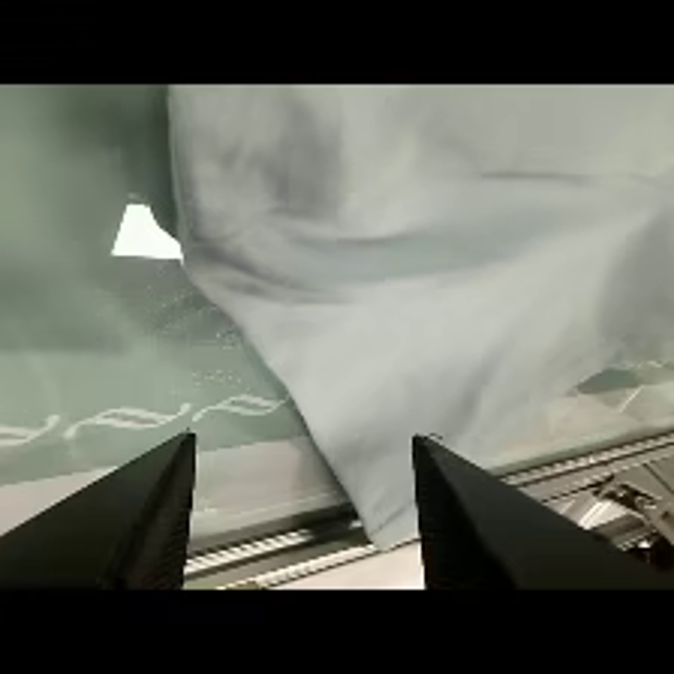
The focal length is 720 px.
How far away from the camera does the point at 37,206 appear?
150mm

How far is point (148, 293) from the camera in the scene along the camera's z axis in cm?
18.1

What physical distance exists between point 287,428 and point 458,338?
7.2 cm

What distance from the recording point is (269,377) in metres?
0.229

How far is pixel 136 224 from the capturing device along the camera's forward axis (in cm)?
16.5

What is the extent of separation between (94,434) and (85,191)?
0.266ft

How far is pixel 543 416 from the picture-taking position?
0.368 m

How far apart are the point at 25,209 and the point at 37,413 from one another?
0.064 metres

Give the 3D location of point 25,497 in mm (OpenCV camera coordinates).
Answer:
(-84, 44, 212)

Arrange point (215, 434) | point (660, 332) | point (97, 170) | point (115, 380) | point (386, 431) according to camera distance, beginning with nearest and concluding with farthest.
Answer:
point (97, 170) < point (115, 380) < point (215, 434) < point (386, 431) < point (660, 332)

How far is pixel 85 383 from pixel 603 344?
25.1 cm

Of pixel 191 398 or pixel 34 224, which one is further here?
pixel 191 398

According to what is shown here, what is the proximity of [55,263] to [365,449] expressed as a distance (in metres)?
0.162

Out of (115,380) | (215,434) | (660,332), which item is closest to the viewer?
(115,380)

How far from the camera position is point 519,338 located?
0.293 meters

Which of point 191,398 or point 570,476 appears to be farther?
point 570,476

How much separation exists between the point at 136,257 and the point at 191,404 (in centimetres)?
6.2

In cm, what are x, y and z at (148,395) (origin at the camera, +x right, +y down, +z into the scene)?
(-4.7, 1.4, 20.7)

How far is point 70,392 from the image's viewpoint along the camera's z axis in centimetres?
19.2

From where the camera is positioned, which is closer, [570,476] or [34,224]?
[34,224]

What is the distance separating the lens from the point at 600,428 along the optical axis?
1.404 feet

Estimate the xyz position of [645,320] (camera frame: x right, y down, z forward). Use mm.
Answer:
(161, -14, 350)

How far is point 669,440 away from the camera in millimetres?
468
